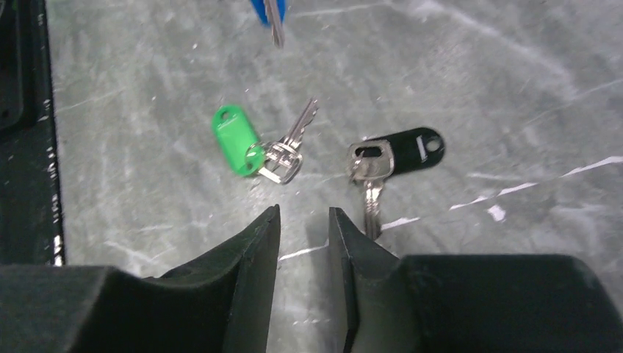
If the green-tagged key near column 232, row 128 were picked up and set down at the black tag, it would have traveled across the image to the right.
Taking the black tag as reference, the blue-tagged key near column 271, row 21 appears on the left side in the photo.
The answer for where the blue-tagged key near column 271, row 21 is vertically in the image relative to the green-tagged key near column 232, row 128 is up.
